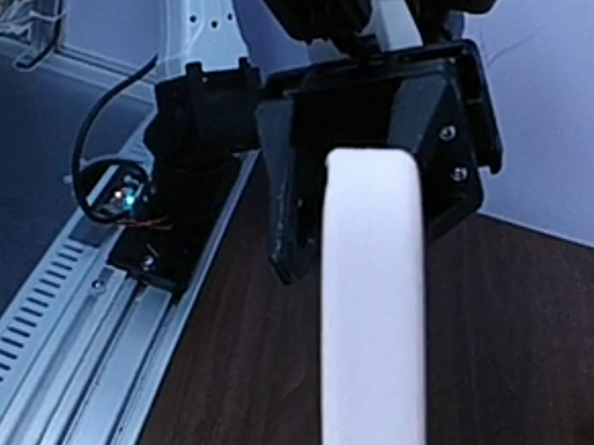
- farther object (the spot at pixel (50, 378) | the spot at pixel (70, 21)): the spot at pixel (70, 21)
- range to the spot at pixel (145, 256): 55.8 centimeters
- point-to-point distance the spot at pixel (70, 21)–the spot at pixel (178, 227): 33.4 centimeters
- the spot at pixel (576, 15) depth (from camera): 66.1 centimeters
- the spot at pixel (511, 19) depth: 67.6 centimeters
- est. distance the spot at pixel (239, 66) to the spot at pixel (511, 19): 31.8 centimeters
